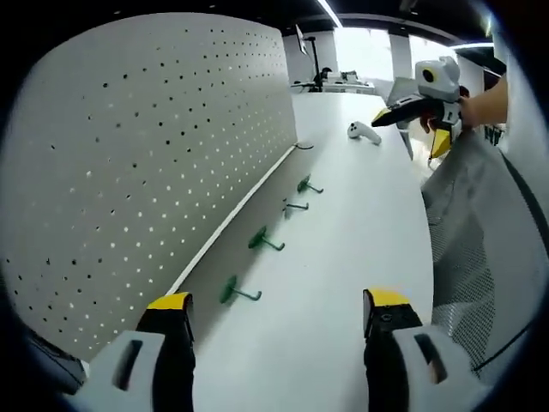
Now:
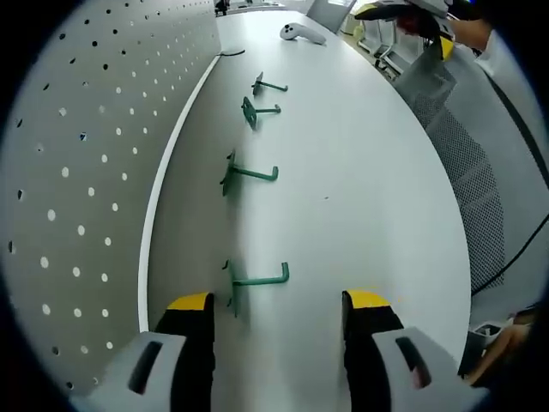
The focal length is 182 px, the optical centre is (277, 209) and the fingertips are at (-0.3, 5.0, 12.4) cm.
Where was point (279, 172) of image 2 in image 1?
[284, 247]
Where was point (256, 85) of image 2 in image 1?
[302, 184]
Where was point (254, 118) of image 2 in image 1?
[285, 210]
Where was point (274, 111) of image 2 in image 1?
[303, 208]
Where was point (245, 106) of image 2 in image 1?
[286, 200]
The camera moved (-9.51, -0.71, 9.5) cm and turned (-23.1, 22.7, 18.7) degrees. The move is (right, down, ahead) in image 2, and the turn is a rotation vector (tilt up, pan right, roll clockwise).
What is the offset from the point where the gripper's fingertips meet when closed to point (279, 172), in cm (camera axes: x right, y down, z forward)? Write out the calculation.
Match in image 1: (284, 247)
Lens distortion: small
Without the rotation = (284, 247) rotated by (23.1, -22.7, -18.7) degrees = (210, 181)
Disparity in x = 210 - 279 = -69 px
Pixels from centre = 210 - 277 = -67 px
Depth = (focal length × move right - pixels from centre × move ahead) / disparity = (182 × (-9.51) - (-67) × 9.5) / (-69) = (-1730.82 - (-636.5)) / (-69) = -1094.32 / (-69) = 15.9 cm
Right of the camera = (x - centre x) × depth / focal length = (279 - 277) × 15.9 / 182 = 0.2 cm
Down from the camera = (y - centre y) × depth / focal length = (172 - 209) × 15.9 / 182 = -3.2 cm
Offset = (right, down, depth) - fingertips = (0.2, -3.2, 15.9) - (-0.3, 5.0, 12.4) = (0.5, -8.2, 3.5) cm
Is that point where the fingertips would close? no
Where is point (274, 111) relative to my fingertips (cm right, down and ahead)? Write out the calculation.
Match in image 1: (303, 208)
Lens distortion: small
Without the rotation = (303, 208) rotated by (23.1, -22.7, -18.7) degrees = (214, 133)
Disparity in x = 214 - 274 = -60 px
Pixels from centre = 214 - 277 = -63 px
Depth = (focal length × move right - pixels from centre × move ahead) / disparity = (182 × (-9.51) - (-63) × 9.5) / (-60) = (-1730.82 - (-598.5)) / (-60) = -1132.32 / (-60) = 18.9 cm
Right of the camera ≈ -0.2 cm
Down from the camera ≈ -11.5 cm
Offset = (right, down, depth) - fingertips = (-0.2, -11.5, 18.9) - (-0.3, 5.0, 12.4) = (0.1, -16.5, 6.5) cm
Is that point where the fingertips would close? no
